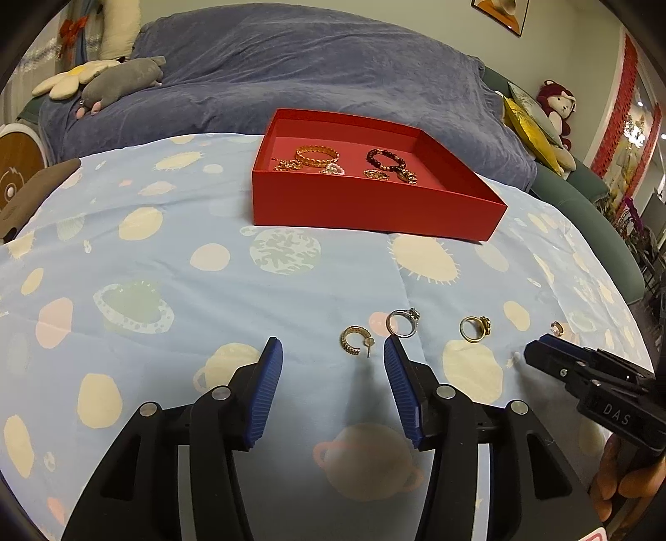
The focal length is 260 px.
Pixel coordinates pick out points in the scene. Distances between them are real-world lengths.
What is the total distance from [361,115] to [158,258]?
79.0 centimetres

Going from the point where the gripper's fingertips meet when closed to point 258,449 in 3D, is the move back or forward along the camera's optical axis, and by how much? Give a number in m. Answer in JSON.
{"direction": "back", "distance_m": 0.032}

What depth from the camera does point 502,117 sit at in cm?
105.9

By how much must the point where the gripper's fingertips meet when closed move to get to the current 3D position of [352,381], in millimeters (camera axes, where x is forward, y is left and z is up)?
(1, -10, -20)

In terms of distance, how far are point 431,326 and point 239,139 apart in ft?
1.189

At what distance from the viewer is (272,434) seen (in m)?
0.105

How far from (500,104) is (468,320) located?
1.642 m

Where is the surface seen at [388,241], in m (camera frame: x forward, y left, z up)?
(0.220, -0.047, 0.034)

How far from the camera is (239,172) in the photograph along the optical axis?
0.848 ft

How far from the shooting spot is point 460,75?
1.010 m

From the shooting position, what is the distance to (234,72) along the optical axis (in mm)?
794

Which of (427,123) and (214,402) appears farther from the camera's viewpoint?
(427,123)

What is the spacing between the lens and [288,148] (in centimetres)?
32.6

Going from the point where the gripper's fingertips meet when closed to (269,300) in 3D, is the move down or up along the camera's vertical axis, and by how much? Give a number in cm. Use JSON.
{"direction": "up", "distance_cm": 2.2}

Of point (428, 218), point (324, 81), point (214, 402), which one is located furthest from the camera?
point (324, 81)

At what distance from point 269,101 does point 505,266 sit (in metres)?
0.776

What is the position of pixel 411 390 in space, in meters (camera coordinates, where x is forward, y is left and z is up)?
(0.080, -0.027, -0.038)

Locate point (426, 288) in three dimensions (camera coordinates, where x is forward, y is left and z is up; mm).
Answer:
(190, -71, -7)

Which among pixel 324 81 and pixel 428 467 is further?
pixel 324 81

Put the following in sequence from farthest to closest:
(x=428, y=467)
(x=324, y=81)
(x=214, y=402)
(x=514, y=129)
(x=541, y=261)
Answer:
(x=514, y=129), (x=324, y=81), (x=541, y=261), (x=428, y=467), (x=214, y=402)

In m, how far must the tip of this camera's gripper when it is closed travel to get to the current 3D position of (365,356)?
0.024

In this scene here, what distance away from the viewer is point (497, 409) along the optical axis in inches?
2.69

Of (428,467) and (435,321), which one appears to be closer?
(428,467)

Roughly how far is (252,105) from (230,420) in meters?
0.839

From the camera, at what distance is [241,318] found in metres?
0.144

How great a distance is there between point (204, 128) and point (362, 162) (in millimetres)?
627

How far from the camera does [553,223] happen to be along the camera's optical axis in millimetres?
396
